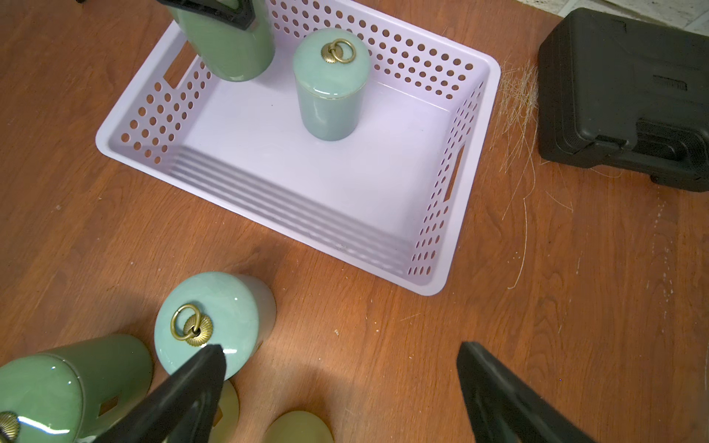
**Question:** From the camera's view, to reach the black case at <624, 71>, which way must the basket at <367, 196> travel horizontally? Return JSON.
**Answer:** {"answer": "right"}

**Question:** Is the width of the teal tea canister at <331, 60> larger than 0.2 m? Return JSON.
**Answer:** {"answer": false}

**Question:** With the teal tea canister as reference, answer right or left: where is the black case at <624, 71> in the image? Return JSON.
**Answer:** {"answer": "right"}

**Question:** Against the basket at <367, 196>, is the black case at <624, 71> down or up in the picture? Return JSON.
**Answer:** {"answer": "up"}

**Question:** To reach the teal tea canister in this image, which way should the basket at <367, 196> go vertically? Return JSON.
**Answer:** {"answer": "up"}

